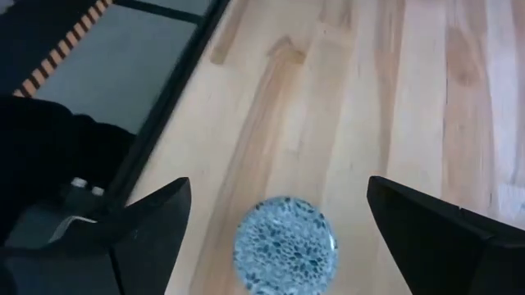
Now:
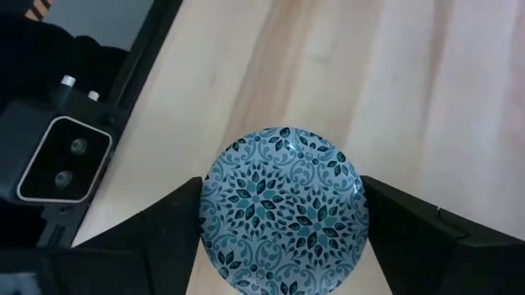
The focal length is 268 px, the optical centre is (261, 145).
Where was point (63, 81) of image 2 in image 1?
[73, 182]
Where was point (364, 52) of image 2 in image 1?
[328, 146]
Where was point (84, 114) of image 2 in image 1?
[90, 208]
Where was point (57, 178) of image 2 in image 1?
hidden
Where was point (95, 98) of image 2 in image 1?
[98, 193]
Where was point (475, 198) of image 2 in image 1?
hidden
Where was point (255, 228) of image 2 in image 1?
moved
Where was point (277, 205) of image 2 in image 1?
moved
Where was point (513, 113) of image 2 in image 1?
[451, 195]
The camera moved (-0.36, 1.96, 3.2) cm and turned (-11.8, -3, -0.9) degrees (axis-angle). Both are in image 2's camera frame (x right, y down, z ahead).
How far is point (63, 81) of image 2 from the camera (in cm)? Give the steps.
Same point in image 1: (73, 182)
Lens distortion: small
Corrected for the turn = (73, 182) rotated by (11.8, 3, 0.9) degrees = (94, 123)
Parallax in y = 123 − 81 = 42 px
Pixels from centre = 123 − 145 = -22 px
Depth = (focal length × move down − pixels from centre × move ahead) ÷ parallax = (268 × 1.96 − (-22) × 3.2) ÷ 42 = (525.28 − (-70.4)) ÷ 42 = 595.68 ÷ 42 = 14.2 cm
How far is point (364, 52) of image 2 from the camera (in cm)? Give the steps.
Same point in image 1: (328, 146)
Lens distortion: small
Corrected for the turn = (328, 146) rotated by (11.8, 3, 0.9) degrees = (345, 91)
Parallax in y = 91 − 52 = 39 px
Pixels from centre = 91 − 145 = -54 px
Depth = (focal length × move down − pixels from centre × move ahead) ÷ parallax = (268 × 1.96 − (-54) × 3.2) ÷ 39 = (525.28 − (-172.8)) ÷ 39 = 698.08 ÷ 39 = 17.9 cm
